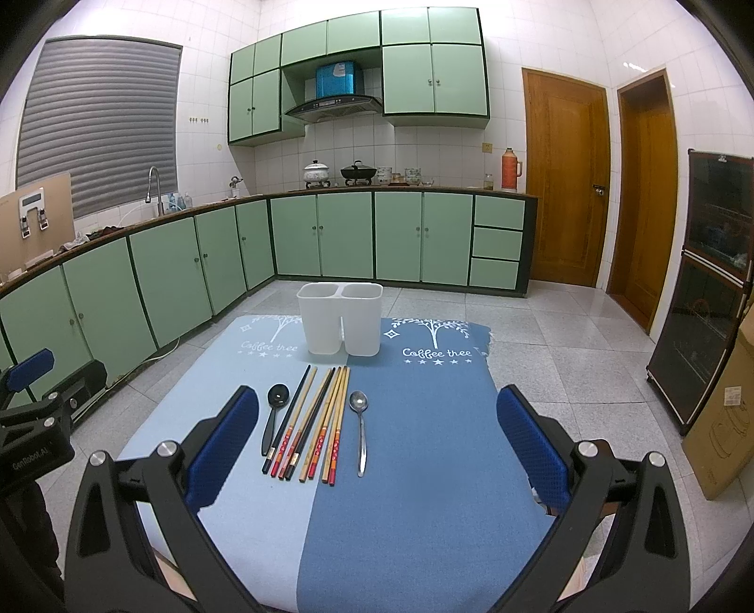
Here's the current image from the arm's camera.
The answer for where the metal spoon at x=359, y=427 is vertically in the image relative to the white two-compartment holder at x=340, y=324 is down.
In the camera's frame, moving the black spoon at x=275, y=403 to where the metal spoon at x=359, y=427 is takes 13 cm to the right, 2 cm down and 3 cm back.
